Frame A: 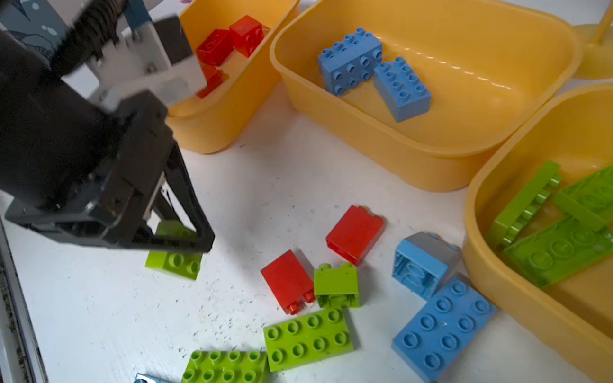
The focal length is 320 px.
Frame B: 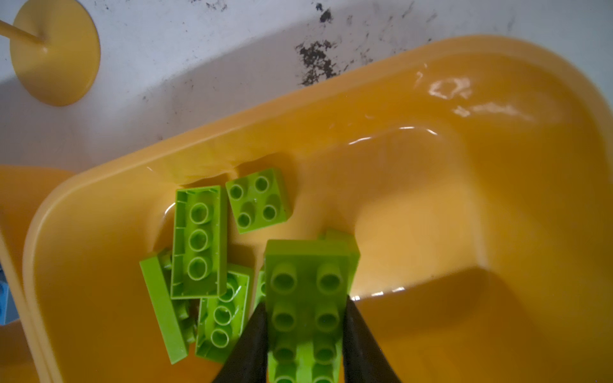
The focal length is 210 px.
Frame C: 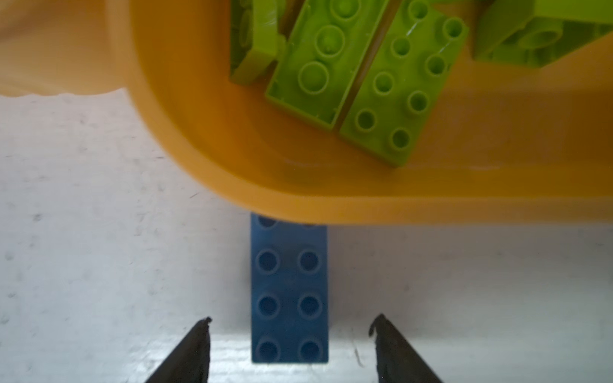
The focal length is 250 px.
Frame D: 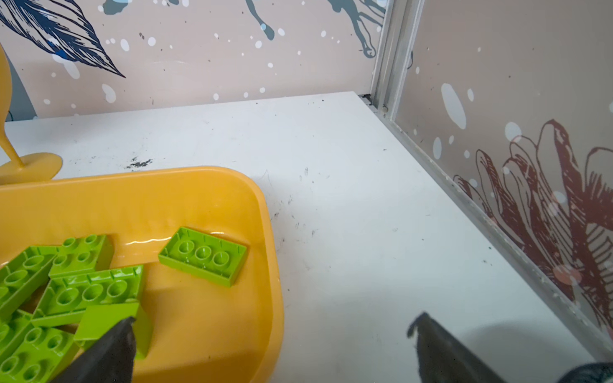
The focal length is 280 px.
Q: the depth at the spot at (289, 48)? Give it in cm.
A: around 43.8 centimeters
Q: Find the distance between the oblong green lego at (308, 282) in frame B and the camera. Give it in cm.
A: around 7.8 centimeters
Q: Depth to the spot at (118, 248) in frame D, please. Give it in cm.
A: around 22.9 centimeters
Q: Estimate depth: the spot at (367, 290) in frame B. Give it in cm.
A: around 14.6 centimeters
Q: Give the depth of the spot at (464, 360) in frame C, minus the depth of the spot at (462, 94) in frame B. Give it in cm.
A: 2.9 centimeters
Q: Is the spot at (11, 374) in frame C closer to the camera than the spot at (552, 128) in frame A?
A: yes
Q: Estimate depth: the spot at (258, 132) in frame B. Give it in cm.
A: around 9.1 centimeters
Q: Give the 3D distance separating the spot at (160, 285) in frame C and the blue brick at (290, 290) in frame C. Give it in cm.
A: around 6.7 centimeters
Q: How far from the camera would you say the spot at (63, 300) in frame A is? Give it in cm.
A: around 29.8 centimeters
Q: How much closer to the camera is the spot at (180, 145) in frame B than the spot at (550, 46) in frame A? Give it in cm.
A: 20.9 centimeters
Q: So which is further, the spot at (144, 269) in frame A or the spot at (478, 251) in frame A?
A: the spot at (144, 269) in frame A
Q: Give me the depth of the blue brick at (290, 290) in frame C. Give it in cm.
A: around 10.1 centimeters
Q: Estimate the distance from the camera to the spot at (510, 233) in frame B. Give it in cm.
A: around 11.9 centimeters
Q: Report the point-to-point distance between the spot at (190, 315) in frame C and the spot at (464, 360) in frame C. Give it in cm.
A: around 13.1 centimeters
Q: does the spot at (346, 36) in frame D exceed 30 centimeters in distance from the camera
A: yes
